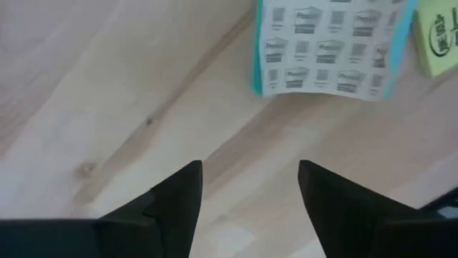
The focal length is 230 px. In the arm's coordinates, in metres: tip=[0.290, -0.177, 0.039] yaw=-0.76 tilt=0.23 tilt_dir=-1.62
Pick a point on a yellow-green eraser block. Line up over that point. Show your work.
Yellow-green eraser block: at (436, 13)
Where the gripper would land: (236, 127)
Offset right in the picture ≈ 0.106 m
Offset up in the picture ≈ 0.064 m
Picture right, in the arm's axes = (cos(yaw), sin(yaw)) = (cos(-0.76), sin(-0.76)) = (0.725, -0.689)
Picture up, in the arm's axes = (-sin(yaw), cos(yaw)) = (0.689, 0.725)
Move = offset right × picture right + offset up × picture up = 0.106 × (0.725, -0.689) + 0.064 × (0.689, 0.725) = (0.121, -0.027) m
New position = tip + move = (0.290, -0.177) + (0.121, -0.027) = (0.411, -0.204) m
Distance to move = √(0.121² + (-0.027)²) = 0.124 m
Already lined up (within 0.02 m)? 0.124 ≥ 0.02, so no
